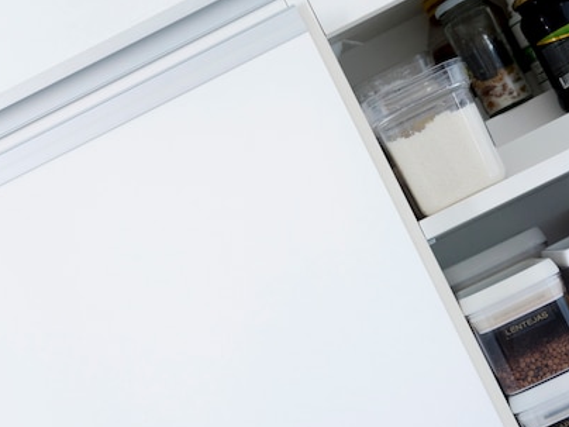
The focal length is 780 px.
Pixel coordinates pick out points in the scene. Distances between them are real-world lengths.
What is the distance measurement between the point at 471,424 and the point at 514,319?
13cm

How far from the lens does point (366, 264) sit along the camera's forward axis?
812 mm

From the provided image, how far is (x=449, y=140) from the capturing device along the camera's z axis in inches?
33.3

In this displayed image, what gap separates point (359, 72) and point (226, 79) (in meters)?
0.35

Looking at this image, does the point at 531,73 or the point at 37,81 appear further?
the point at 531,73

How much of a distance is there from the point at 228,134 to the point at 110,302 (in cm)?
22

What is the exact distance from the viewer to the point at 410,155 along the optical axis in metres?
0.86

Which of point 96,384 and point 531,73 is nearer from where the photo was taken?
point 96,384

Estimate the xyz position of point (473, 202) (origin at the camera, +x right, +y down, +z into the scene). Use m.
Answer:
(0.20, -0.01, 0.84)

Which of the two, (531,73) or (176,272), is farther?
(531,73)

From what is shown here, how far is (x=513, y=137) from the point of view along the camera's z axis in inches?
41.3

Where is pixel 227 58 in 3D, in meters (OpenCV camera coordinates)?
(-0.06, -0.17, 0.84)

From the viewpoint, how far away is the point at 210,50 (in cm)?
85

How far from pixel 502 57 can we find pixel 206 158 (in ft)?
1.47

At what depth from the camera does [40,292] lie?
2.79 ft

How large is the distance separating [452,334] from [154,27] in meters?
0.47

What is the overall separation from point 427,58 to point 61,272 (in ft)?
1.82

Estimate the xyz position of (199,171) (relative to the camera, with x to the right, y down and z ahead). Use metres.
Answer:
(-0.09, -0.04, 0.83)

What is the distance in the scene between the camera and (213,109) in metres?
0.84

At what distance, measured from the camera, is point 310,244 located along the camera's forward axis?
2.68 feet

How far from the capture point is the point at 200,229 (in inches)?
32.7
